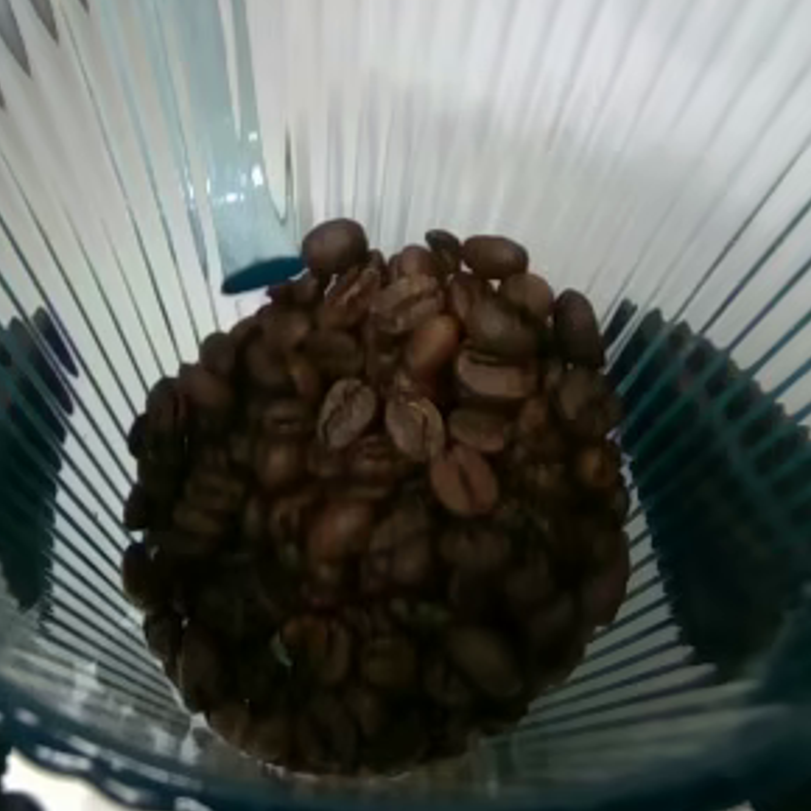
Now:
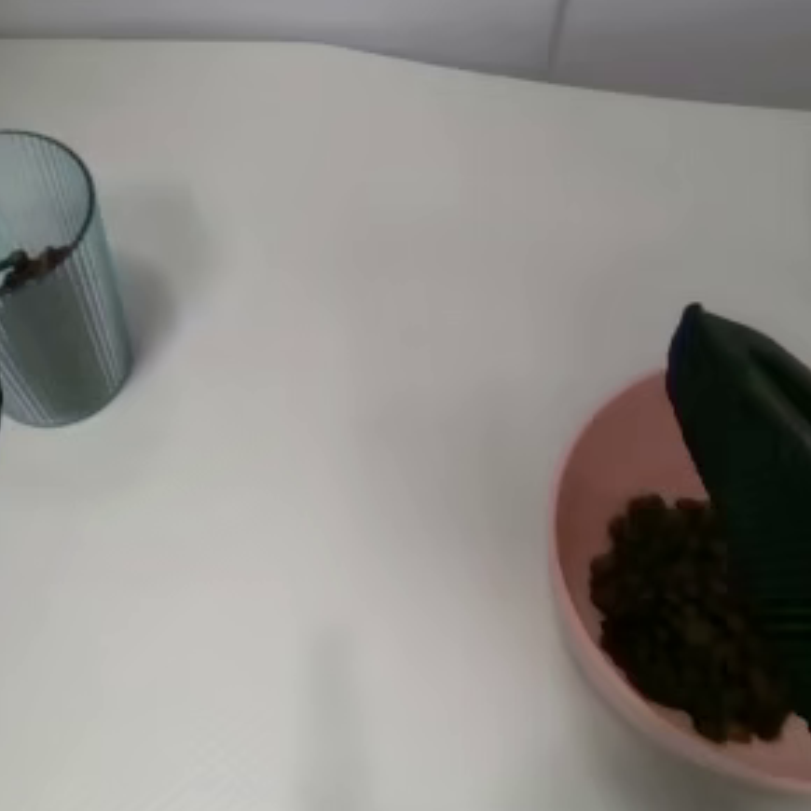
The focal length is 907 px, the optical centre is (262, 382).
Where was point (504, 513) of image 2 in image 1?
out of view
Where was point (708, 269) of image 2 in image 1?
out of view
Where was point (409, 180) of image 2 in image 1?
out of view
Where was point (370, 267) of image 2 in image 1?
out of view
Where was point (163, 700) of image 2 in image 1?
out of view
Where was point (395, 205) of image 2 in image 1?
out of view
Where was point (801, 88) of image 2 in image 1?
out of view
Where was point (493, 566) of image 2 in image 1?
out of view
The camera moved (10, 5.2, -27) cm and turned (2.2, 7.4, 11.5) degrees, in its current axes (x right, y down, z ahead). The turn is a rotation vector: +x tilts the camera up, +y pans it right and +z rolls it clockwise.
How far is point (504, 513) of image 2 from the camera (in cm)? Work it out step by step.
In image 1: out of view, so can't triangulate
Estimated depth ≈ 37.1 cm
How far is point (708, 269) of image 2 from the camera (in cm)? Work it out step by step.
In image 1: out of view, so can't triangulate
Estimated depth ≈ 42.6 cm
